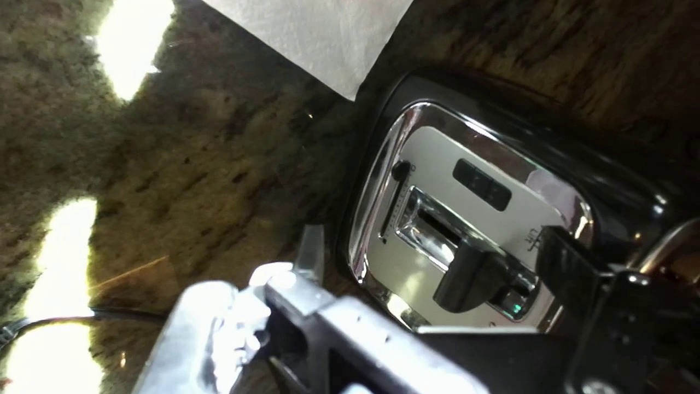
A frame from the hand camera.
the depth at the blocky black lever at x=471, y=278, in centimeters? The blocky black lever at x=471, y=278 sits 18.7 centimeters from the camera.
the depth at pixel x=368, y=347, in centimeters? Pixel x=368, y=347 sits 8.3 centimeters from the camera.
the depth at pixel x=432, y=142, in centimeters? Pixel x=432, y=142 sits 23.2 centimeters from the camera.
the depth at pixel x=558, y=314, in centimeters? Pixel x=558, y=314 sits 17.9 centimeters from the camera.
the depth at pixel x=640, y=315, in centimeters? Pixel x=640, y=315 sits 9.4 centimeters from the camera.
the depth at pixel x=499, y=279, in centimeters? Pixel x=499, y=279 sits 19.5 centimeters from the camera.
